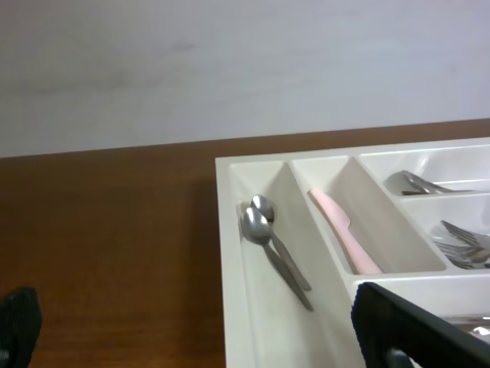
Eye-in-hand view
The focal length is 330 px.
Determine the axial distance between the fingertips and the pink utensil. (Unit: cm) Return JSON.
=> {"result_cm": 18.9}
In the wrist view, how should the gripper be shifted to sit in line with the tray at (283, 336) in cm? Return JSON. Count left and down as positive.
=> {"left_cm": -6.8, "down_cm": 15.4}
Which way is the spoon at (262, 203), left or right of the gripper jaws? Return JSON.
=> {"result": "right"}
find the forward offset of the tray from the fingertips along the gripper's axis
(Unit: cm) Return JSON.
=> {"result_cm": 11.4}
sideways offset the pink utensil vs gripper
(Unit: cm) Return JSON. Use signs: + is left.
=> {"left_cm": -16.1}
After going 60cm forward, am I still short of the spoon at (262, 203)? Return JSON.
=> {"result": false}
